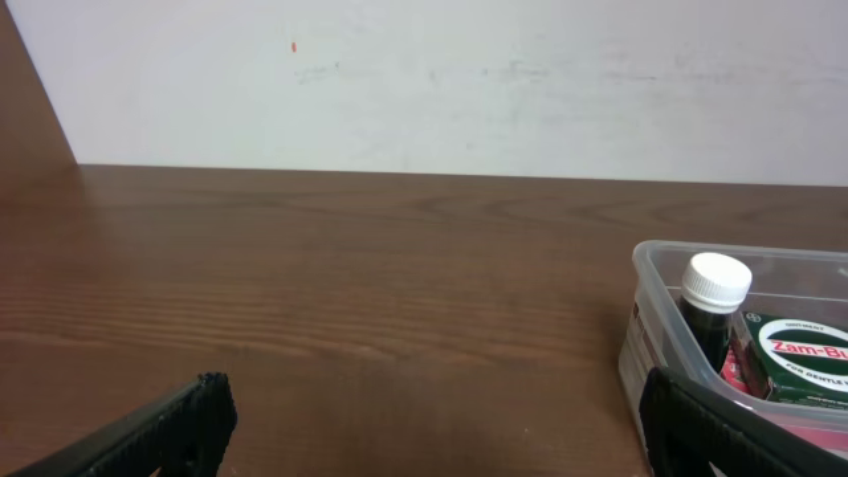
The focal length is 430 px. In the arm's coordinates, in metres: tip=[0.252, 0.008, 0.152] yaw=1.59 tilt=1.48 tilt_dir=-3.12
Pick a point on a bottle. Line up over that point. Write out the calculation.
Bottle: pixel (717, 276)
Going straight down, the gripper lands: below the image
Offset right in the image ≈ 0.152 m
Offset up in the image ≈ 0.116 m
Image right, in the arm's axes = (cos(yaw), sin(yaw)) = (cos(1.59), sin(1.59)) = (-0.019, 1.000)
Image up, in the arm's axes = (-sin(yaw), cos(yaw)) = (-1.000, -0.019)
Move = offset right * image right + offset up * image up = 0.152 * (-0.019, 1.000) + 0.116 * (-1.000, -0.019) = (-0.119, 0.150) m
New position = tip + move = (0.252, 0.008) + (-0.119, 0.150) = (0.133, 0.158) m
Distance to move = sqrt((-0.119)^2 + 0.150^2) = 0.191 m
Lined up before moving (within 0.02 m)? 0.191 >= 0.02, so no
